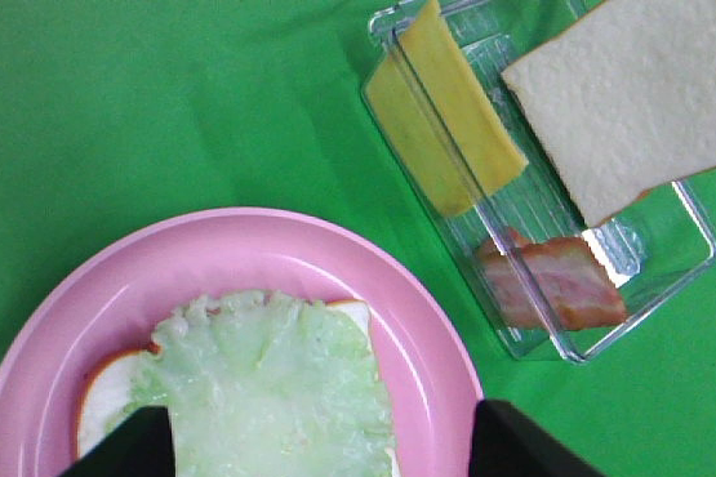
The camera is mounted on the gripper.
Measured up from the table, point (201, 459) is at 2.7 centimeters.
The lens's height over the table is 28.2 centimeters.
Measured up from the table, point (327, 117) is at 0.0 centimeters.
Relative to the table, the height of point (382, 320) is 1.6 centimeters.
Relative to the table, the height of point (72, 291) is 3.0 centimeters.
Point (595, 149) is 3.3 centimeters above the table.
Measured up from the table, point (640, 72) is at 7.1 centimeters.
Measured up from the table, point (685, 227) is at 3.3 centimeters.
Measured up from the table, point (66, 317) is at 2.4 centimeters.
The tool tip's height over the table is 16.6 centimeters.
